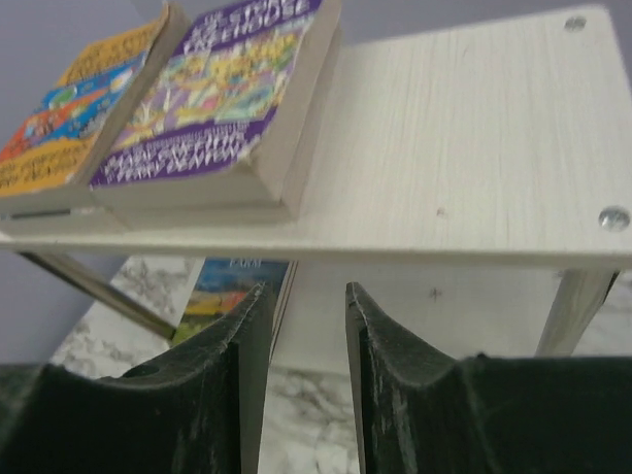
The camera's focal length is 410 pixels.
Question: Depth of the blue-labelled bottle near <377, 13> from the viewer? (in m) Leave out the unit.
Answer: can't see any blue-labelled bottle

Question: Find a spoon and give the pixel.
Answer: not visible

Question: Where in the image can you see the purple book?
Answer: <223, 80>

